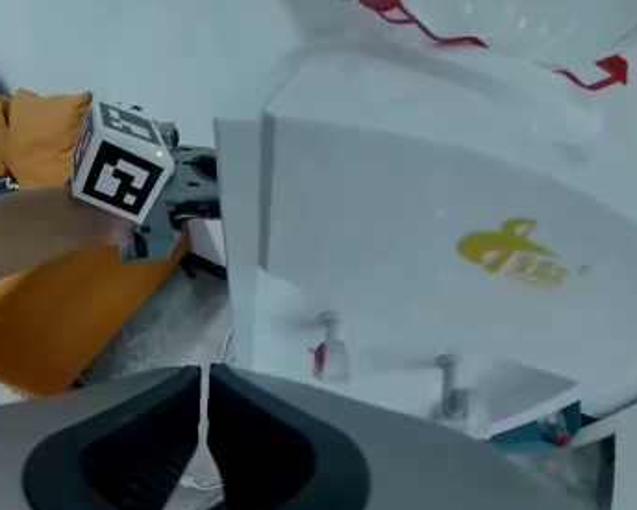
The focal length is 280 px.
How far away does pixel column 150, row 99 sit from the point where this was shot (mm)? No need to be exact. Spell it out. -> Four hundred ninety-six millimetres.
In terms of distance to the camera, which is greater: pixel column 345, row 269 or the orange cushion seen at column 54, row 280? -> The orange cushion seen at column 54, row 280.
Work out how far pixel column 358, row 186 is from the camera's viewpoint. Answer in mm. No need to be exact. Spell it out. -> One hundred sixteen millimetres.
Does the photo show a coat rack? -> No.
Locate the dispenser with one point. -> column 452, row 243
